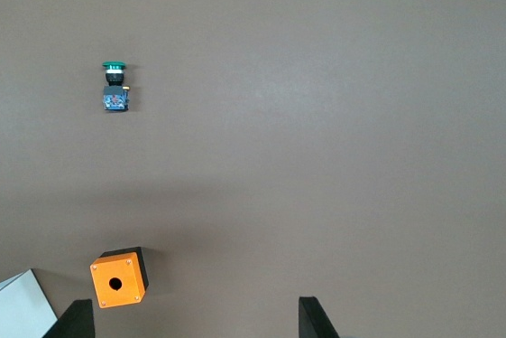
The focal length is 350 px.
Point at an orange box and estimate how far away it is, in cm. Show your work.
Position in the image: (118, 272)
Endpoints: (94, 283), (145, 272)
Size in the image = sqrt((145 - 94)**2 + (283 - 272)**2) = 52 px
Physical size ~ 8.6 cm
Distance = focal length * physical size / size in the image = 350 * 8.6 / 52 = 57.9 cm
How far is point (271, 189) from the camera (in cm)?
61.9
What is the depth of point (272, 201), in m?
0.62
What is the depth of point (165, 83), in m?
0.60
